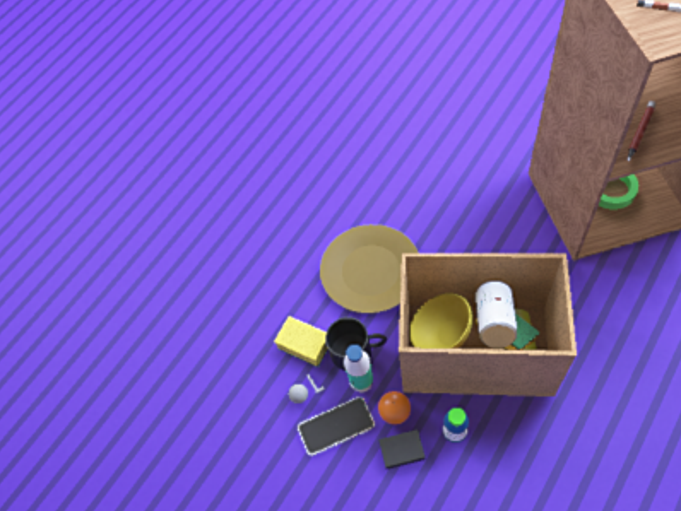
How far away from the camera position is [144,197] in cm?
167.7

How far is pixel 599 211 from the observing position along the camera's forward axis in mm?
1489

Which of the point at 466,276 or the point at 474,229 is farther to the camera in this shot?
the point at 474,229

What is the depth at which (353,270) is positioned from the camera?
1.490 metres

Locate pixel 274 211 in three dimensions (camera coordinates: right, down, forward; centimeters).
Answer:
(-16.1, -10.8, 160.7)

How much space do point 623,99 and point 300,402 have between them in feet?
2.656

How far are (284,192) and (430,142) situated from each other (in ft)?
1.262

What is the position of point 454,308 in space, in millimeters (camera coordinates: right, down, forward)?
(229, 107, 1315)

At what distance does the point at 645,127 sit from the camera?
1230 mm

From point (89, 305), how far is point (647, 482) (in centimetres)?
123.9

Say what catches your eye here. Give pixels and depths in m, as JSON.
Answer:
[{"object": "plate", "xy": [365, 267], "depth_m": 1.491}, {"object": "mug", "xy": [346, 337], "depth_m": 1.408}, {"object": "sponge", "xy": [302, 340], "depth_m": 1.376}, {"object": "box", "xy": [401, 450], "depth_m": 1.254}]

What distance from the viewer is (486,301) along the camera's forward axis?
4.009ft

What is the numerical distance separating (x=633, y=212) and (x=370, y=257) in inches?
23.49

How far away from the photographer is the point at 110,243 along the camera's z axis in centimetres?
161.6

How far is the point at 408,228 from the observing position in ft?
5.039

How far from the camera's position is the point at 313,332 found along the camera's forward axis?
4.538 feet
